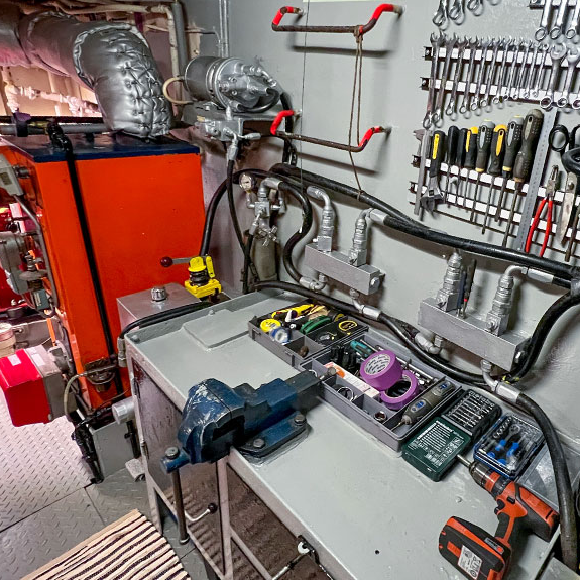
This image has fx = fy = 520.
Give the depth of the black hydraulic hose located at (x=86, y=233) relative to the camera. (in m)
Estimated at 1.752 meters.
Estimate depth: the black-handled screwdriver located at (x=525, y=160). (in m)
Maybe 1.195 meters.
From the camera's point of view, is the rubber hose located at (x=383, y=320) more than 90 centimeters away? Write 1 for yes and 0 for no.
1
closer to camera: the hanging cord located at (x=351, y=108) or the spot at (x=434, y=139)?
I'd say the spot at (x=434, y=139).
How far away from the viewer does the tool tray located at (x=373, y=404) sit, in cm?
Roughly 134.9 centimeters.
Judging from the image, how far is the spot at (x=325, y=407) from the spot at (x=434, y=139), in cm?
They're about 75.0 centimeters apart.
